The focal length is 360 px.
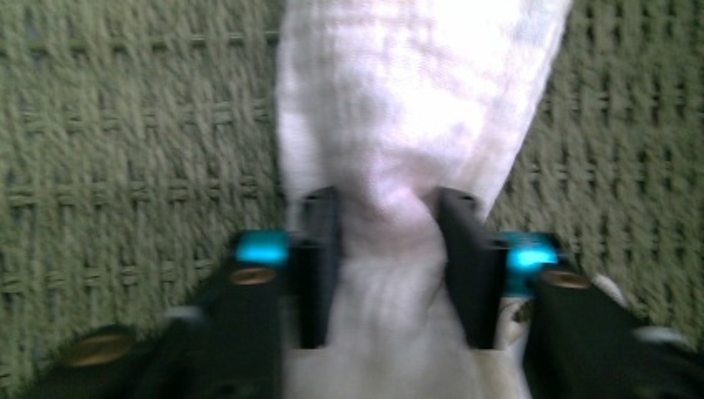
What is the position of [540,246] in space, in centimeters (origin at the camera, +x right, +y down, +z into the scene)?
(3.9, 1.0, 7.4)

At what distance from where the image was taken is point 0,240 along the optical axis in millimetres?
100

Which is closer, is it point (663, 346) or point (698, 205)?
point (663, 346)

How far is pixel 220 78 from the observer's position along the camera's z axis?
104 millimetres

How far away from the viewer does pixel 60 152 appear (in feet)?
0.33

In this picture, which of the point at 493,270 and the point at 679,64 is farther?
the point at 679,64

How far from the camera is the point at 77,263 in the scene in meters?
0.10

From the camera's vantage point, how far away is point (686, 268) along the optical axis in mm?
128

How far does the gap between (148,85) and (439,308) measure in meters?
0.10

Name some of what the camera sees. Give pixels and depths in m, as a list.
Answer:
- white cloth (415, 108): 0.088 m

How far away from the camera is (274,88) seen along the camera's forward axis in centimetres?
10.1

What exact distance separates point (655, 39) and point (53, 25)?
183 millimetres

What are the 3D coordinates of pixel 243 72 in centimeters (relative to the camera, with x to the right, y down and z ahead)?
(-3.2, -3.7, 10.4)

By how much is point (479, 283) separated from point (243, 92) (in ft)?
0.27

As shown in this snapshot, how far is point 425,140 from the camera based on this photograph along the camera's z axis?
0.09 metres

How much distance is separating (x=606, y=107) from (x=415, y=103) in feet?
0.25

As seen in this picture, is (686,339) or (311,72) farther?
(686,339)

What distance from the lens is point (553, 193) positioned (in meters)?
0.12
